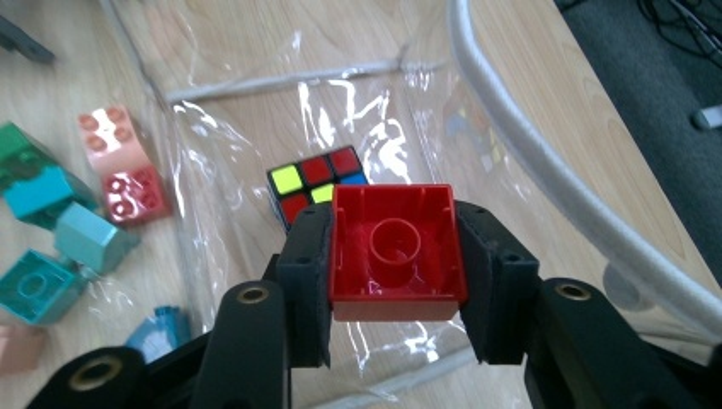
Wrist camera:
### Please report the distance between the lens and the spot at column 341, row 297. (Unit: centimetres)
Depth: 8.6 centimetres.

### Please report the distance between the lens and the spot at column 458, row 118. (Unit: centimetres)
Depth: 32.2 centimetres.

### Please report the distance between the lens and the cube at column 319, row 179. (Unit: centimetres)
Depth: 22.0 centimetres.

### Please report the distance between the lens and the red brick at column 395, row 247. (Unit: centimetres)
Depth: 10.2 centimetres.

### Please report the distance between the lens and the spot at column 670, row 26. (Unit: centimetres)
Depth: 142.0 centimetres.

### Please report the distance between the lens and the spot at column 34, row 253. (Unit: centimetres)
Depth: 21.1 centimetres.

